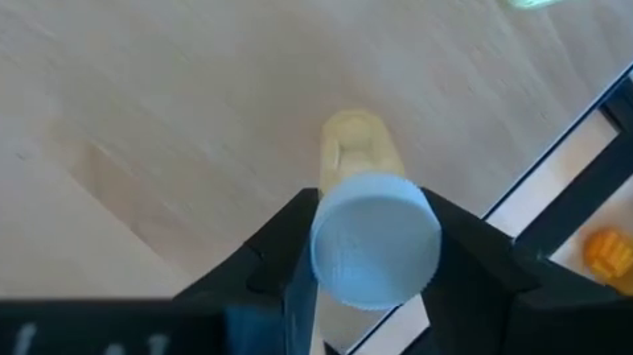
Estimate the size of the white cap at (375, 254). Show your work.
Real span ~ 2.6 cm
Edges: (375, 173), (375, 309)
Apparent span = 309 - 173 = 136 px
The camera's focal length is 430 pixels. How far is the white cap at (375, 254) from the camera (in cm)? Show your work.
Depth = focal length * real span / apparent span = 430 * 2.6 / 136 = 8.2 cm
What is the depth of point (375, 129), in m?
0.131
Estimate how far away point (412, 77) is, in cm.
13.2
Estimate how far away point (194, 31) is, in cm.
12.5
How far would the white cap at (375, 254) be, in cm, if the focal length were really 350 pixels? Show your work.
Depth = focal length * real span / apparent span = 350 * 2.6 / 136 = 6.7 cm
